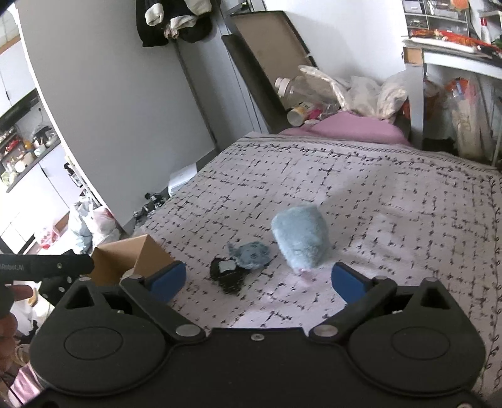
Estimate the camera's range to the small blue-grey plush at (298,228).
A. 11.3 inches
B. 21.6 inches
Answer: A.
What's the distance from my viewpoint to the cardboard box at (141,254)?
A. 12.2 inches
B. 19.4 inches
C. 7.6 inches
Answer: A.
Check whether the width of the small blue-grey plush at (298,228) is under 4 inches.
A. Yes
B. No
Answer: A.
